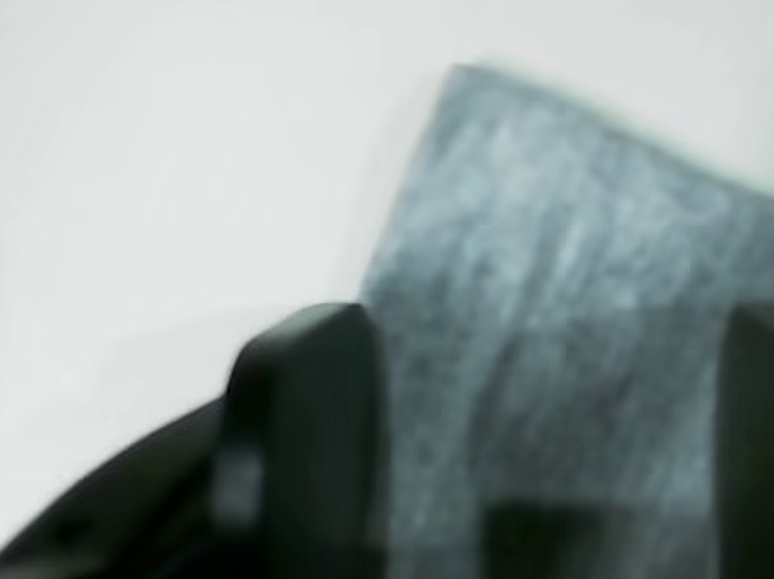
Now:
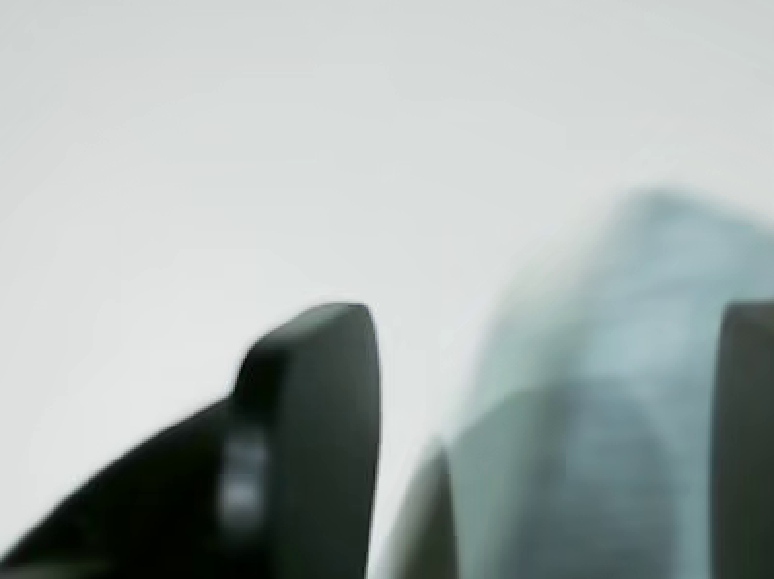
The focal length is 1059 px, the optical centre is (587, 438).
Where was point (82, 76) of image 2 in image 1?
out of view
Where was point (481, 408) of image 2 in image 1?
out of view
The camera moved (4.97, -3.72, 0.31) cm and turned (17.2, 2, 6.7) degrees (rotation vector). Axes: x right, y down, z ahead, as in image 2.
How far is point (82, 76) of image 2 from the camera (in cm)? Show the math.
Match in image 1: out of view, so can't triangulate
Depth ~ 16.2 cm
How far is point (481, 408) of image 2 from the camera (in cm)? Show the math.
Match in image 1: out of view, so can't triangulate
Depth ~ 15.7 cm
